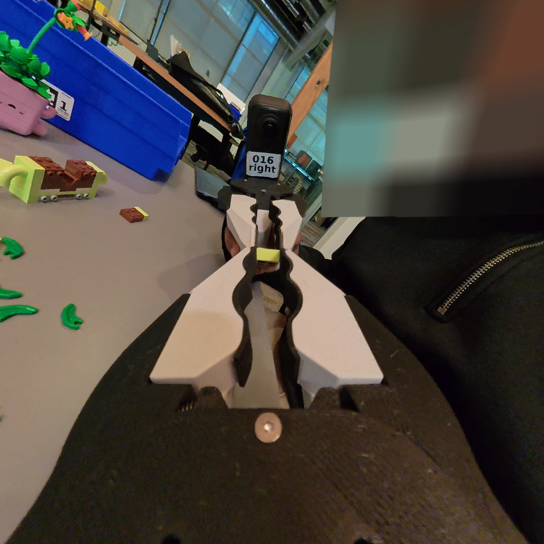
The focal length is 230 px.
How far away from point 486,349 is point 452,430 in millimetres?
154

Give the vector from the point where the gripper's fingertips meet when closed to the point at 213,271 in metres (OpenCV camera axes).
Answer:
(-0.073, 0.014, 0.131)

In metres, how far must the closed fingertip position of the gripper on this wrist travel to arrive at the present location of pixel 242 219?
0.05

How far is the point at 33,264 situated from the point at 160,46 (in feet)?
22.75

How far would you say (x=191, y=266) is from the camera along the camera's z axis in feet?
0.86

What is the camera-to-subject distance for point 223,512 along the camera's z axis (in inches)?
1.54

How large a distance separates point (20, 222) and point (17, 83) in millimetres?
157

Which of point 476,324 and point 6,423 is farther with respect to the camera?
point 476,324

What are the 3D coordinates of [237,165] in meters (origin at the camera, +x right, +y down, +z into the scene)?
(-0.296, -0.917, 1.962)

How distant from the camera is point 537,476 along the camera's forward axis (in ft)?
0.41

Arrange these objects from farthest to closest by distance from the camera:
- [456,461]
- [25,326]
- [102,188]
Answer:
1. [102,188]
2. [25,326]
3. [456,461]

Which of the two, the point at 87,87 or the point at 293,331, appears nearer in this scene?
the point at 293,331

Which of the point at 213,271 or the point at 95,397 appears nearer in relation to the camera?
the point at 95,397

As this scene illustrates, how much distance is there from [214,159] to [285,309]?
198.5 cm

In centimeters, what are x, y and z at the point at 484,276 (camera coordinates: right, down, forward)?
(16.9, 0.3, 18.2)

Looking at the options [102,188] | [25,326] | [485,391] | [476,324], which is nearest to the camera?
[25,326]

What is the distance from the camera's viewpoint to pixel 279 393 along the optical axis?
0.21 m

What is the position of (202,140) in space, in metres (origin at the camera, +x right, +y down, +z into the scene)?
(-0.606, -1.144, 1.980)

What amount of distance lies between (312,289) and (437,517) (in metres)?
0.07

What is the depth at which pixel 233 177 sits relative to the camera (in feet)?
6.58

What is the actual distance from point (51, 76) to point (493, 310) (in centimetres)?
50.8

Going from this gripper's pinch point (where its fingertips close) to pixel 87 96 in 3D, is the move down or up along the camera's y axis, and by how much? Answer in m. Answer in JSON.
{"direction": "up", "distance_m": 0.205}

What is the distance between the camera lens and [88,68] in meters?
0.27

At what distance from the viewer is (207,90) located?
1.29m

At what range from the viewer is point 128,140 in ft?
1.06

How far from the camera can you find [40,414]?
10.6 centimetres

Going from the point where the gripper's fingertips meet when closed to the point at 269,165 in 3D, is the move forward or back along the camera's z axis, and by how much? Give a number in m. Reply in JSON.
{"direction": "forward", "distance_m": 0.117}
